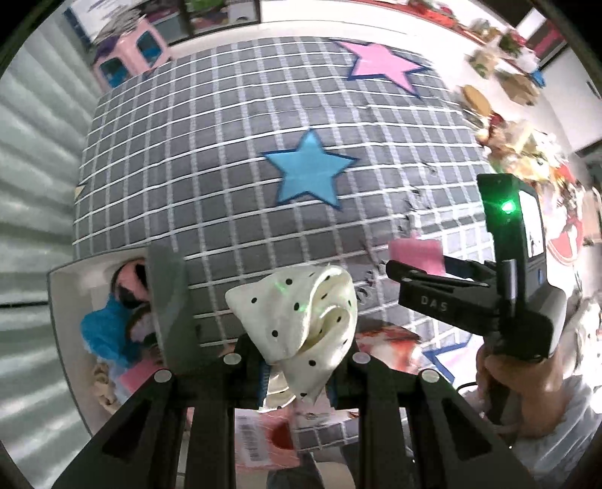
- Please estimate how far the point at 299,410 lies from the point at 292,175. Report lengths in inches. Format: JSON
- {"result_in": 11}
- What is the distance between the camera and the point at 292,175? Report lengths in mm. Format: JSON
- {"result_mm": 296}
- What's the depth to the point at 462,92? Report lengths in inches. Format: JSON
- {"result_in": 15}
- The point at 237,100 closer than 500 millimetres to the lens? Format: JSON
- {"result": true}
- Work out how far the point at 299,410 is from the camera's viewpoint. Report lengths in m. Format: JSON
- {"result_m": 0.21}
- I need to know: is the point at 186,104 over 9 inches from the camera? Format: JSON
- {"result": true}
